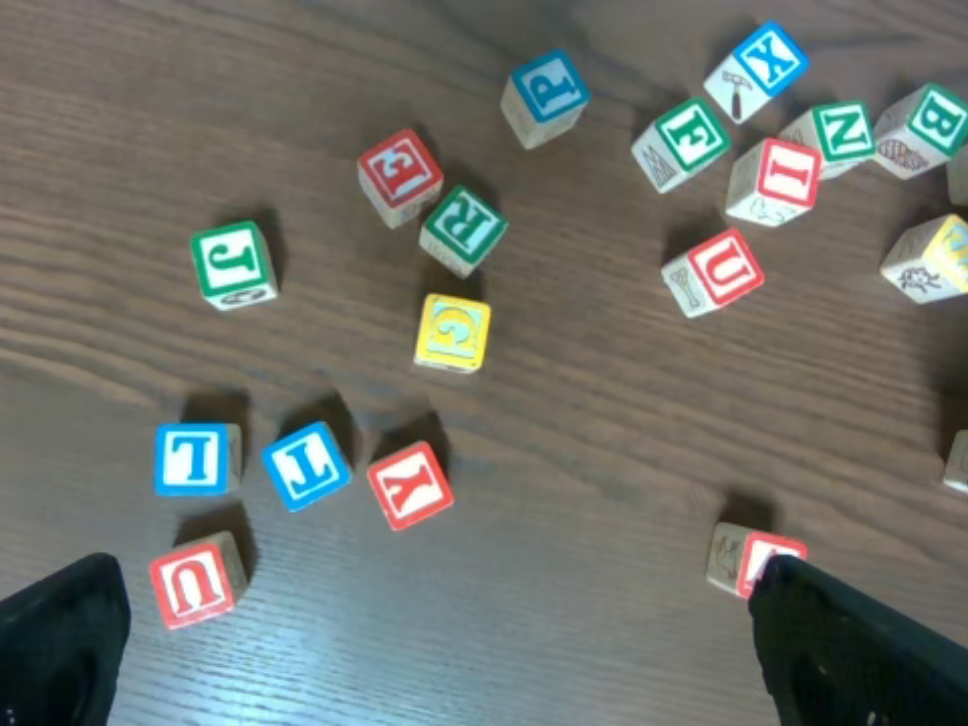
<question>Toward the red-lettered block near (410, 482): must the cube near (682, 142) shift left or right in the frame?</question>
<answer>left</answer>
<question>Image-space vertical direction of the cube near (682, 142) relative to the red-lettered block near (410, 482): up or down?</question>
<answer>up</answer>
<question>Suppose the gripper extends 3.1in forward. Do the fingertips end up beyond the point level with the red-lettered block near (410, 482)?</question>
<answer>no</answer>
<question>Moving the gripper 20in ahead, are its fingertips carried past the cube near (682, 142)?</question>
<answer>yes</answer>
